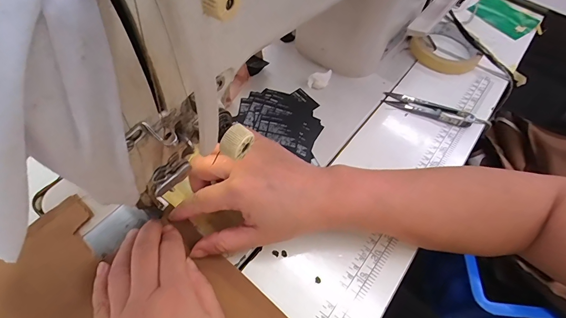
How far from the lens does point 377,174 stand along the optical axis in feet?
0.932

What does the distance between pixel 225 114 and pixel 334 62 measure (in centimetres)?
25.0

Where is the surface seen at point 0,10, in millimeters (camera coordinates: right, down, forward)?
(-78, -41, 93)

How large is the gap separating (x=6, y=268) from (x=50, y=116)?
0.209 metres

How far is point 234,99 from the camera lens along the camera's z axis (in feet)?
1.227

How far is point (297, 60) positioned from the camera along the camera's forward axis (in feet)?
1.392

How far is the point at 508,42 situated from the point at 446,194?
1.183 ft

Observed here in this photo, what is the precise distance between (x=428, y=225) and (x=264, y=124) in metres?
0.185

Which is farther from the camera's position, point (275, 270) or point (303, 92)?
point (303, 92)

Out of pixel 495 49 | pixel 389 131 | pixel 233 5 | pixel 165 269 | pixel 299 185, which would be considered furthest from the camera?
pixel 495 49

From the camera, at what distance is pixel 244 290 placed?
265 mm

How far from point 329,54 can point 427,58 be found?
0.439 feet

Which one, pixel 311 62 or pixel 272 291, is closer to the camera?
pixel 272 291

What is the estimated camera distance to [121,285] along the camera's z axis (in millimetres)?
230

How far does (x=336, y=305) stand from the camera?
0.878 ft

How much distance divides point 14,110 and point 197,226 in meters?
0.202

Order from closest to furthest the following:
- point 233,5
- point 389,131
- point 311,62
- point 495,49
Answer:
1. point 233,5
2. point 389,131
3. point 311,62
4. point 495,49

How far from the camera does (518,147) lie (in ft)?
1.901

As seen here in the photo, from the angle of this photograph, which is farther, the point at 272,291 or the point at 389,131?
the point at 389,131

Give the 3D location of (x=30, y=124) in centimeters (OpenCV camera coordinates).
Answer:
(-8.6, -1.2, 11.4)

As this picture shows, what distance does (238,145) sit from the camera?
189 mm

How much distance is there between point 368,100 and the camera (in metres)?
0.407

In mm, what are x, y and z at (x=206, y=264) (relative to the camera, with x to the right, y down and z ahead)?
(-62, 86, 272)
